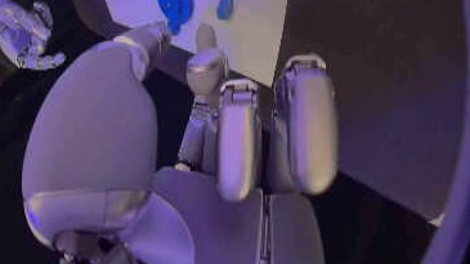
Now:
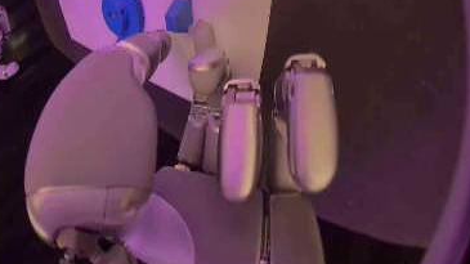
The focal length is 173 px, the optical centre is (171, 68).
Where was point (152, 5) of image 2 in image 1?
out of view
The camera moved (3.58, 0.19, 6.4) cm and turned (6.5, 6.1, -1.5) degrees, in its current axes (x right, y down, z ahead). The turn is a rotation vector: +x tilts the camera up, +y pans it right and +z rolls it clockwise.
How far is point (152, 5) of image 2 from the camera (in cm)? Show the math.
In image 1: out of view, so can't triangulate
Depth by eye ≈ 16.1 cm
